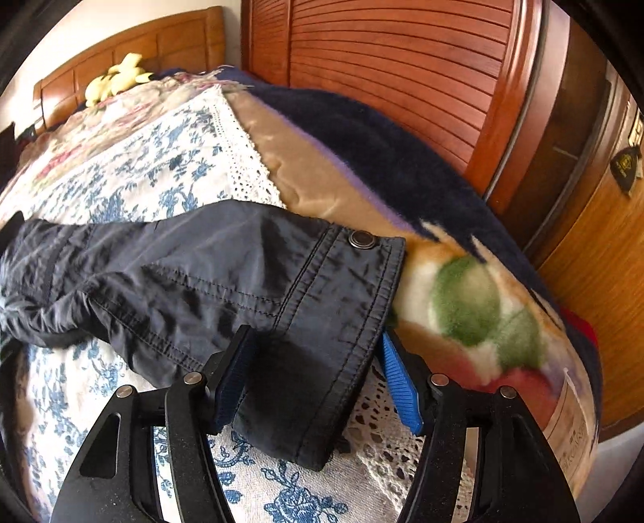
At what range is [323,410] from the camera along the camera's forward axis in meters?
0.088

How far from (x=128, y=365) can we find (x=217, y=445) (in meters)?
0.079

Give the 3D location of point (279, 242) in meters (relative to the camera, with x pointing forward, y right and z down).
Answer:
(0.141, -0.020, -0.014)

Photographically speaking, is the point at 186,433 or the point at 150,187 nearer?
the point at 186,433

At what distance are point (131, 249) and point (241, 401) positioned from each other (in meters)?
0.177

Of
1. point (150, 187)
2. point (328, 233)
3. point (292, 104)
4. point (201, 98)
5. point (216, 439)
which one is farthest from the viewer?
point (201, 98)

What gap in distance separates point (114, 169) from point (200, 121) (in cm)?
17.8

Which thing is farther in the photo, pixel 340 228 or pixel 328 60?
pixel 328 60

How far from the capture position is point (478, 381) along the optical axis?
0.094 m

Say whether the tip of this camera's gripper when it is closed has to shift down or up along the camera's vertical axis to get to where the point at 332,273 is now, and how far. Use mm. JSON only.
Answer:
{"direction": "up", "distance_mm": 33}

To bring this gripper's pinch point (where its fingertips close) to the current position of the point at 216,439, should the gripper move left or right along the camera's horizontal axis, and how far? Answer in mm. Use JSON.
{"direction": "left", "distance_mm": 45}

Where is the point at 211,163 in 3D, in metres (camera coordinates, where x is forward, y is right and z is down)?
(0.249, -0.117, -0.118)

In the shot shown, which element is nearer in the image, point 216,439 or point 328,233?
point 216,439

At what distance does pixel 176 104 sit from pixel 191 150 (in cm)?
33.4

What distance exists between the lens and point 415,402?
6.5 centimetres

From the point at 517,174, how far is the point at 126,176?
52.7 cm

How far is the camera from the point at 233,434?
0.287 ft

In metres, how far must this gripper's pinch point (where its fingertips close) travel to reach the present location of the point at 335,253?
0.046

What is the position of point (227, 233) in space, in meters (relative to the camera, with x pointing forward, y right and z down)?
(0.150, -0.055, -0.021)

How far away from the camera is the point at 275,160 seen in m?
0.227

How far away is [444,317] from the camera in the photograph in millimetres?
120

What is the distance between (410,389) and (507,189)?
0.267 meters

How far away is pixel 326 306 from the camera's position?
11.8 cm

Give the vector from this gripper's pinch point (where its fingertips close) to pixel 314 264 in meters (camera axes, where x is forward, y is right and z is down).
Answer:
(0.004, -0.001, -0.038)

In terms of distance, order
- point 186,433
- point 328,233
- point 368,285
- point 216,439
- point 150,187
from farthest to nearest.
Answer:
point 150,187
point 328,233
point 368,285
point 216,439
point 186,433

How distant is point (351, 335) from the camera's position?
10.8 centimetres

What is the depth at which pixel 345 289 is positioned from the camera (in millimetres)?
123
